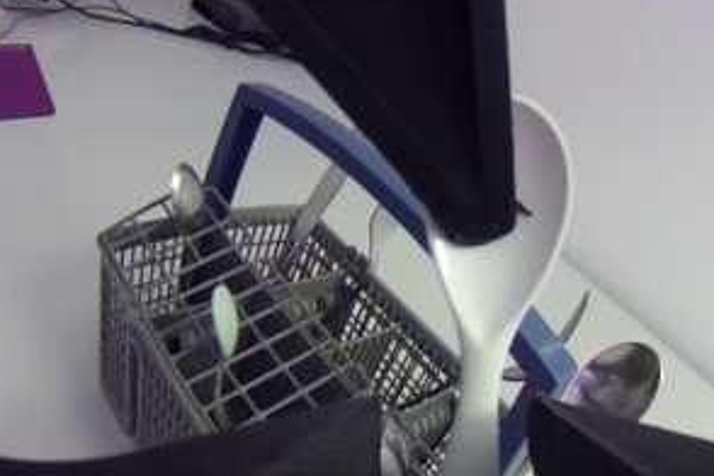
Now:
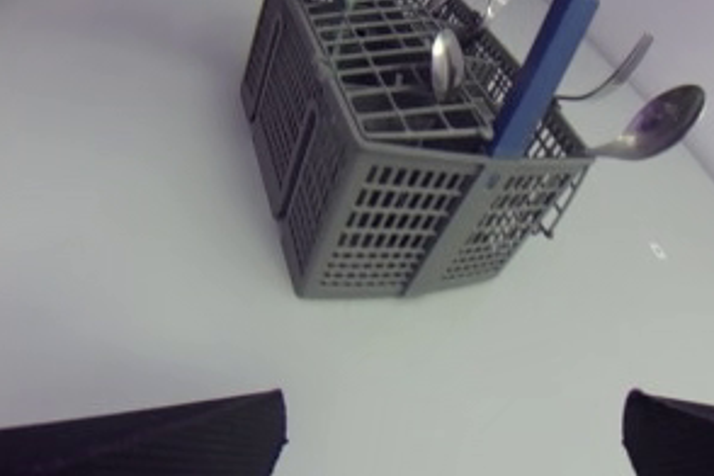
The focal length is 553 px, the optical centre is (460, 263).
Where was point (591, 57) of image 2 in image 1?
hidden
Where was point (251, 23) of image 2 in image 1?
[83, 260]
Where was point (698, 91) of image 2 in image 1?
[649, 354]
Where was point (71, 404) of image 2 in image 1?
out of view
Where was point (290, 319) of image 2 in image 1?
out of view
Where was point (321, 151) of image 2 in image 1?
out of view
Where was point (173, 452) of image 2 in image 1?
on the gripper
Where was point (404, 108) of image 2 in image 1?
out of view
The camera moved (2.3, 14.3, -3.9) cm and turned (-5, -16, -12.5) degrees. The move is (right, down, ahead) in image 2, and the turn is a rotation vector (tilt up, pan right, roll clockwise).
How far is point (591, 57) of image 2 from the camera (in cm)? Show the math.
Match in image 1: hidden, so can't triangulate
Estimated depth ≈ 83.5 cm
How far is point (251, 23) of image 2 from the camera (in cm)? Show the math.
Match in image 1: (83, 260)
Lens distortion: too large to triangulate
Estimated depth ≈ 47.6 cm
